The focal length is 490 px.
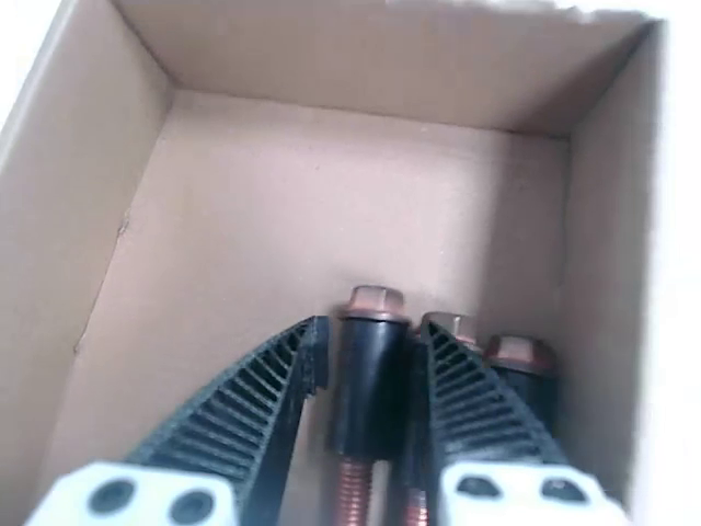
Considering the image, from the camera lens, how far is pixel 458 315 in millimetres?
143

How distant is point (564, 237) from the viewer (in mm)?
151

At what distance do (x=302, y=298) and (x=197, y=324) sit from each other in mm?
34

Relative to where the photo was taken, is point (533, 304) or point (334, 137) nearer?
point (533, 304)

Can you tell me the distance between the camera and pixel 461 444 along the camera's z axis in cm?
8.7

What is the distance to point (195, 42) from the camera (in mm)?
153

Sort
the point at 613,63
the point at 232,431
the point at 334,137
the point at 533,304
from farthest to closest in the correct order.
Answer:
the point at 334,137 → the point at 533,304 → the point at 613,63 → the point at 232,431

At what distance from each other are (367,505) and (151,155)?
13.5 cm

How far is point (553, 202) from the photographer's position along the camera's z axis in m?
0.154

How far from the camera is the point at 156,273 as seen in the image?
0.162 m

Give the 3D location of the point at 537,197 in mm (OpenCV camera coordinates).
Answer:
(55, -21, 155)

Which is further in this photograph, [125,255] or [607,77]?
[125,255]

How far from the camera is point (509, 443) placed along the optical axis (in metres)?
0.086

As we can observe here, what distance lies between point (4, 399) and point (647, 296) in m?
0.161

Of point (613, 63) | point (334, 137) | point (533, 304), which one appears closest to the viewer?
point (613, 63)

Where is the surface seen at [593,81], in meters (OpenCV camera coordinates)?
(0.062, -0.048, 0.132)

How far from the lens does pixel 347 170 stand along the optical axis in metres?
0.165

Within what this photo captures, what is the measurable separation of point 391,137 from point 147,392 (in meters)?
0.112

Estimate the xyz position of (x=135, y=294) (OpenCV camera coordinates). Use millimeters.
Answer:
(-73, 10, 161)

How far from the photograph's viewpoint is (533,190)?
0.513 feet

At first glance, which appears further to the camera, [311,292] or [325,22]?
[311,292]

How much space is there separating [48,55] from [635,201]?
0.150m

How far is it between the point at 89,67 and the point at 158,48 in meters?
0.025
